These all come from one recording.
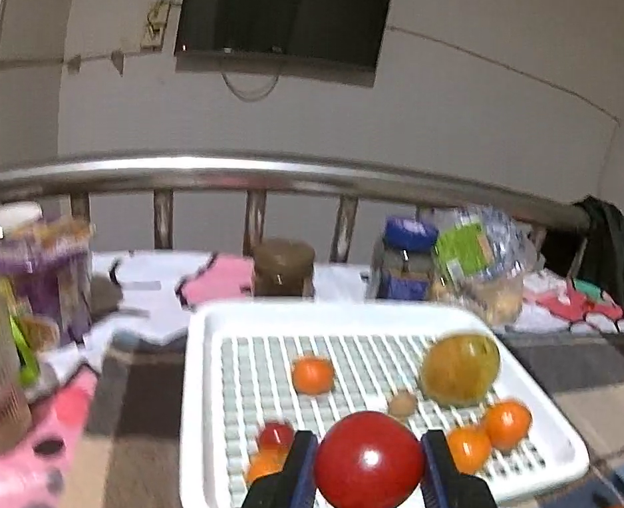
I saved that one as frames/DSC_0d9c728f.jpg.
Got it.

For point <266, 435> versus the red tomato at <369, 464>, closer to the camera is the red tomato at <369, 464>.
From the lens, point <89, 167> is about 53.7 centimetres away.
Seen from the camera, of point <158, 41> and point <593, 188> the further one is point <593, 188>.
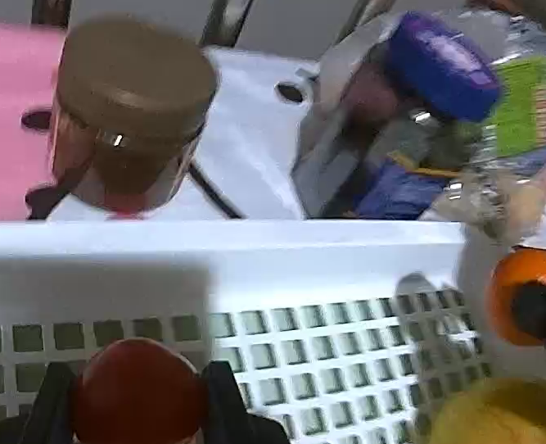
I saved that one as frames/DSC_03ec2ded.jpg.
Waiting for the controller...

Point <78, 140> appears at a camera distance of 20.3 centimetres.
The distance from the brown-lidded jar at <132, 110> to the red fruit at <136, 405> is 12.9 centimetres.
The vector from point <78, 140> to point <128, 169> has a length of 2.5 centimetres.
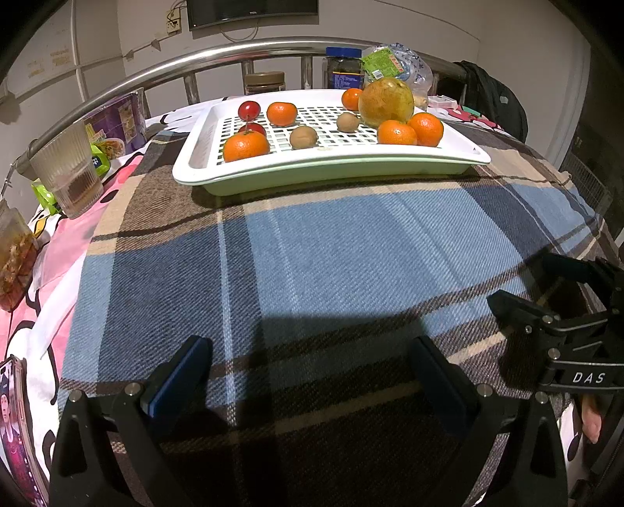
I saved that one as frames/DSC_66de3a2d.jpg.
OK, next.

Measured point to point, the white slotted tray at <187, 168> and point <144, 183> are 8.9 centimetres apart.
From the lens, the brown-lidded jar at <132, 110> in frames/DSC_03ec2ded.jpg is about 19.1 centimetres away.
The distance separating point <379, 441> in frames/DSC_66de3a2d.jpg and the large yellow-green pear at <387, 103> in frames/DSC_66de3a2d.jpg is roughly 30.5 centimetres.
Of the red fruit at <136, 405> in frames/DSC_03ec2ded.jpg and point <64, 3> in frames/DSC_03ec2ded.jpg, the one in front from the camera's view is the red fruit at <136, 405> in frames/DSC_03ec2ded.jpg.
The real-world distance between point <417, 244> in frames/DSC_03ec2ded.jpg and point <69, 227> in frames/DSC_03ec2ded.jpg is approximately 17.3 centimetres.
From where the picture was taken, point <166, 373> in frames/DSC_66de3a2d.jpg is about 7.2 centimetres away.
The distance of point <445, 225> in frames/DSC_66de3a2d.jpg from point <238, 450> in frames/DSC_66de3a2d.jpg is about 19.8 centimetres.
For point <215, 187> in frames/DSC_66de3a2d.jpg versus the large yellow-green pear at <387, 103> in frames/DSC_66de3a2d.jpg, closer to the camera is point <215, 187> in frames/DSC_66de3a2d.jpg.
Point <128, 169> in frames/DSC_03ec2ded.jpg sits 21.2 centimetres from the camera.
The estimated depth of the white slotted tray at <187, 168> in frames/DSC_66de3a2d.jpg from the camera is 15.1 centimetres.
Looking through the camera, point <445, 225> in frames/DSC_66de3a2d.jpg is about 16.5 centimetres away.
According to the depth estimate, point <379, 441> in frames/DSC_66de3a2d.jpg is 8.2 centimetres from the camera.
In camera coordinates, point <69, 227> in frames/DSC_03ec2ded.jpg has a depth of 17.4 centimetres.
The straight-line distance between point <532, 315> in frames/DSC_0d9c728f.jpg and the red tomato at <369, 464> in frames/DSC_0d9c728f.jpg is 57.8 centimetres.
